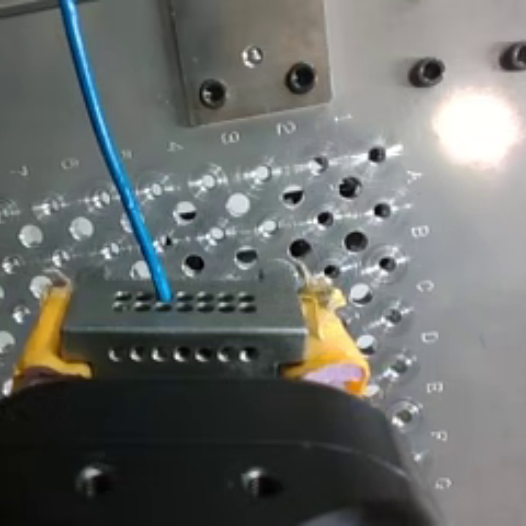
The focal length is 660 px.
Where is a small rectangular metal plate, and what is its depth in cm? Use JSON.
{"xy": [246, 38], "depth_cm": 23.4}
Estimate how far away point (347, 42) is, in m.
0.24
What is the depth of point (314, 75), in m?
0.23
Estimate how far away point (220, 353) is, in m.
0.11
